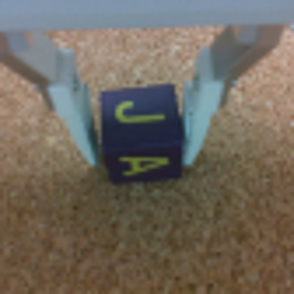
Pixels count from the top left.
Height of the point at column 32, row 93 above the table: 0.0 centimetres
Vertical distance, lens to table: 16.4 centimetres
